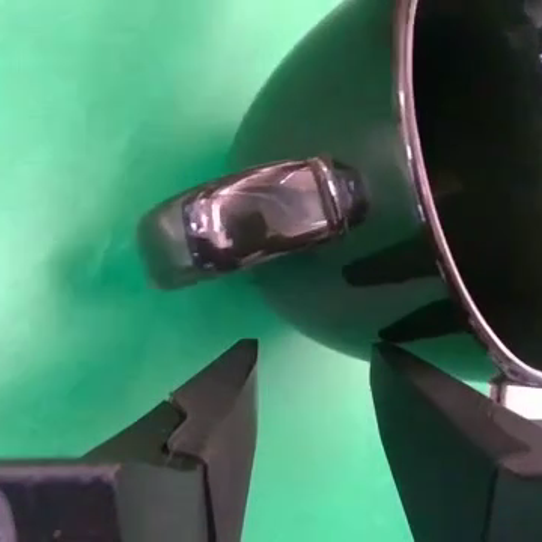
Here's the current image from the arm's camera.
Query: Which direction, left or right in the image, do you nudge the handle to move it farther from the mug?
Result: left
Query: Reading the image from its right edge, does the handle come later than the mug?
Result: yes
